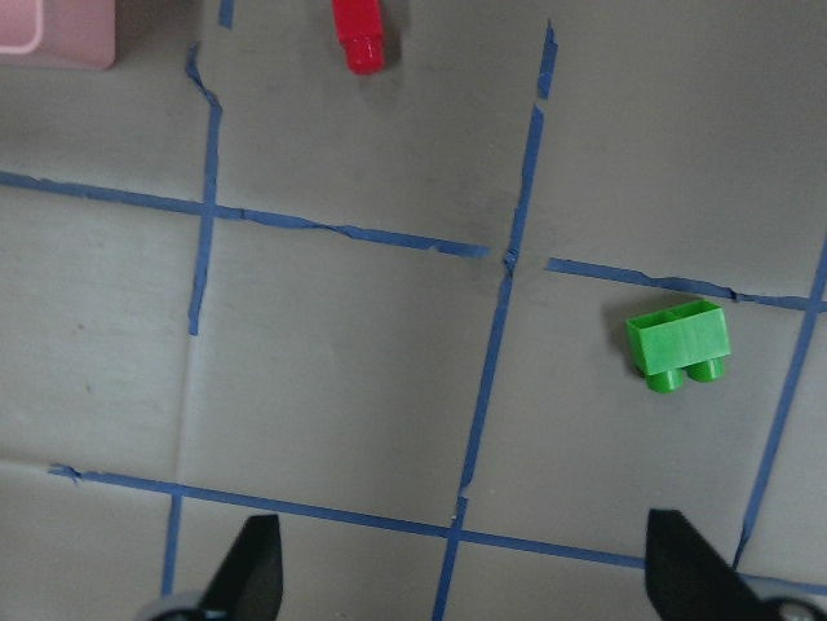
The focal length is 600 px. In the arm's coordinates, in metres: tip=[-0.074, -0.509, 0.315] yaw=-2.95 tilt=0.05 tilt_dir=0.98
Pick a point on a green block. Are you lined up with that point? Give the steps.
Green block: at (681, 337)
Spot straight below the gripper: (446, 332)
Offset right in the image ≈ 0.172 m
Offset up in the image ≈ 0.000 m
Image right, in the arm's axes = (cos(yaw), sin(yaw)) = (cos(-2.95), sin(-2.95)) = (-0.982, -0.190)
Image up, in the arm's axes = (-sin(yaw), cos(yaw)) = (0.190, -0.982)
Move = offset right * image right + offset up * image up = 0.172 * (-0.982, -0.190) + 0.000 * (0.190, -0.982) = (-0.169, -0.033) m
Goal = tip + move = (-0.074, -0.509) + (-0.169, -0.033) = (-0.243, -0.542) m
Length of the move = sqrt((-0.169)^2 + (-0.033)^2) = 0.172 m
Lined up (within 0.02 m)? 0.172 >= 0.02, so no
